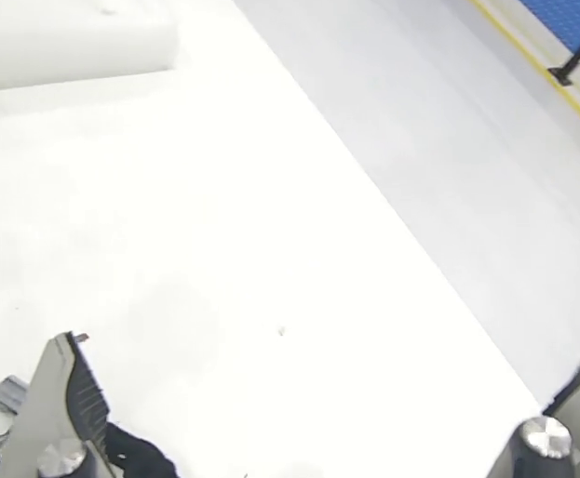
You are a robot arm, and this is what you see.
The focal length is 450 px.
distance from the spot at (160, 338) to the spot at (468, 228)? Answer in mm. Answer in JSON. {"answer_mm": 1356}
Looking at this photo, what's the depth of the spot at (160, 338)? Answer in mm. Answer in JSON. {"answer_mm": 296}
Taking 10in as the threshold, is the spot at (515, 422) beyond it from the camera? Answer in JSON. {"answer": true}
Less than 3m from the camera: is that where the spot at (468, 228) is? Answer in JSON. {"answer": true}
